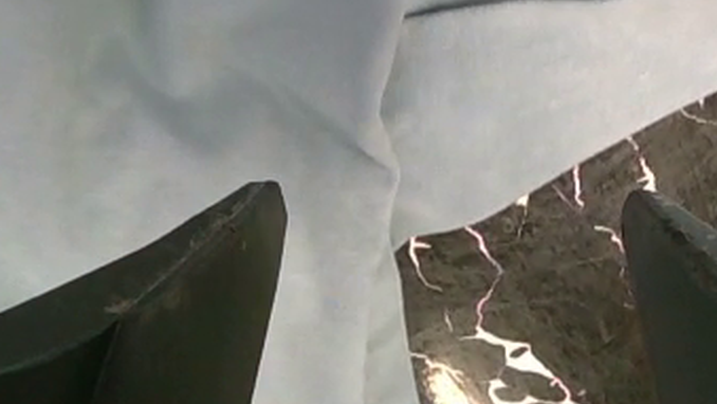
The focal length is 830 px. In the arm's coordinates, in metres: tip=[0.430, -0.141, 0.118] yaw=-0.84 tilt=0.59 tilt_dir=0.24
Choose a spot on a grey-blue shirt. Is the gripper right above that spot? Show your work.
Grey-blue shirt: at (206, 5)
Going straight down, the gripper lands at: (386, 102)
Error right in the image ≈ -0.040 m
Error up in the image ≈ 0.023 m
Image right, in the arm's axes = (cos(yaw), sin(yaw)) = (cos(-0.84), sin(-0.84)) = (0.667, -0.745)
Image up, in the arm's axes = (-sin(yaw), cos(yaw)) = (0.745, 0.667)
Move = error right * image right + error up * image up = -0.040 * (0.667, -0.745) + 0.023 * (0.745, 0.667) = (-0.010, 0.045) m
New position = tip + move = (0.430, -0.141) + (-0.010, 0.045) = (0.420, -0.096) m
Distance to move = sqrt((-0.010)^2 + 0.045^2) = 0.046 m
Lined up (within 0.02 m)? 0.046 >= 0.02, so no
